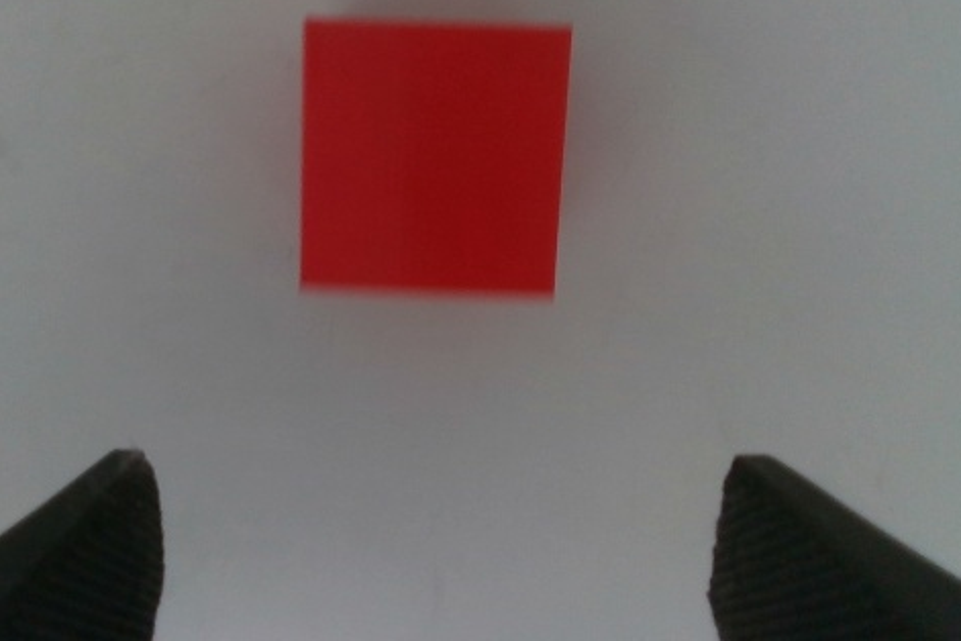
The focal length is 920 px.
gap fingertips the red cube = 7.6 cm.
